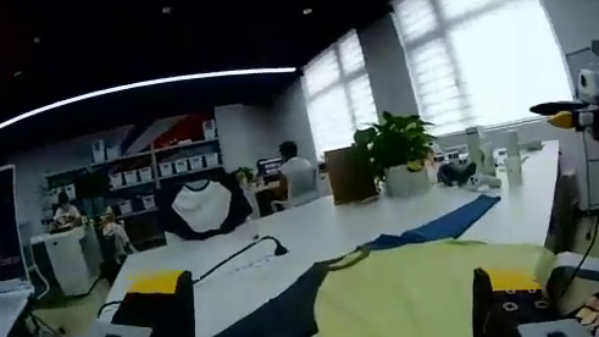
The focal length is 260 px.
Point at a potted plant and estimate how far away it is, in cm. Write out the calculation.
Pixel: (395, 144)
Edge pixels: (373, 171), (428, 135)
Size in the image = √((428 - 373)² + (171 - 135)²) = 66 px
Physical size ≈ 29.5 cm
Distance from the camera = focal length × physical size / size in the image = 260 × 29.5 / 66 = 116.2 cm
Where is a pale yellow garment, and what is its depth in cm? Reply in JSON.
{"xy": [393, 311], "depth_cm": 31.7}
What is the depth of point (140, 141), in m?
4.128
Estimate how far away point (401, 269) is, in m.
0.441
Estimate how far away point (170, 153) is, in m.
4.309
